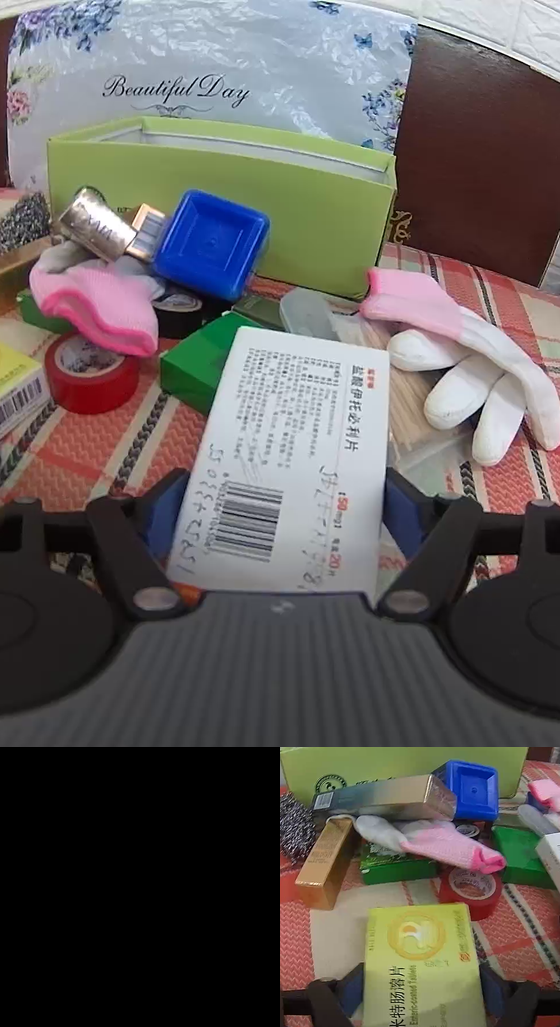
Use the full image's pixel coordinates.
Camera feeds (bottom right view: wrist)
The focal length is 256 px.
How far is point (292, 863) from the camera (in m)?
0.21
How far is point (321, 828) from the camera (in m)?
0.23
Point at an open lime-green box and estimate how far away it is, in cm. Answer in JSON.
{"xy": [402, 752], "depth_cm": 22.9}
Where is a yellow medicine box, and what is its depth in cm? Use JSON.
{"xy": [423, 962], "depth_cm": 13.7}
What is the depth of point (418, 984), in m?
0.13
